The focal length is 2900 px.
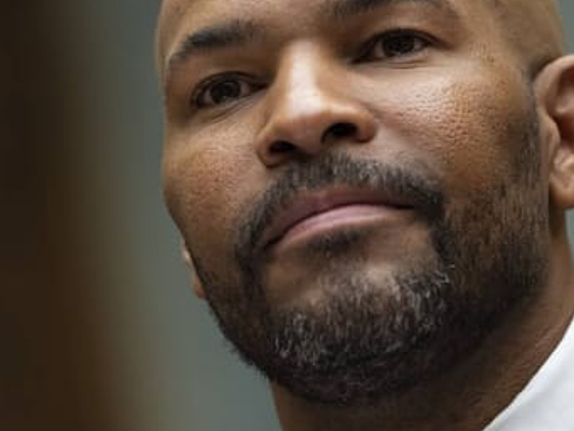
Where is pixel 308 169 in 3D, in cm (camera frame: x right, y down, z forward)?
(3, -7, 418)

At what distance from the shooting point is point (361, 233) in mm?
4086

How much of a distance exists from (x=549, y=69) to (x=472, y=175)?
0.55 m

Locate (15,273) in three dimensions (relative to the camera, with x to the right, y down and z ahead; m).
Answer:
(-0.69, 0.15, 7.45)

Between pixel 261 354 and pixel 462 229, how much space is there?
0.41m

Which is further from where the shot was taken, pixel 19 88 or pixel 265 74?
pixel 19 88

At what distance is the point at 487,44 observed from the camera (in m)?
4.51

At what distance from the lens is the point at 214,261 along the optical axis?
4.48 metres

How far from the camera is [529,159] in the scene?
446 centimetres

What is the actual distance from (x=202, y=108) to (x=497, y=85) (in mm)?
526

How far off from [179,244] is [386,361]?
13.6 feet

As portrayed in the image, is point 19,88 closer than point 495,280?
No

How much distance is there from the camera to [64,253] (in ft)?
25.1

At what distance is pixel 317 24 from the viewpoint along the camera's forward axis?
14.4 feet

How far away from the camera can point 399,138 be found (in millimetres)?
4191

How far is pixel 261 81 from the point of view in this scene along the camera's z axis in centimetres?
450

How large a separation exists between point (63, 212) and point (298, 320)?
361 centimetres

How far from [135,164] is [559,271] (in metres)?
3.71

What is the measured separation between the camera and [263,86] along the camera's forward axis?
14.8ft

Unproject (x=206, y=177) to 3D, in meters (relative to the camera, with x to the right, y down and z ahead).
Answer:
(-0.12, -0.06, 4.47)
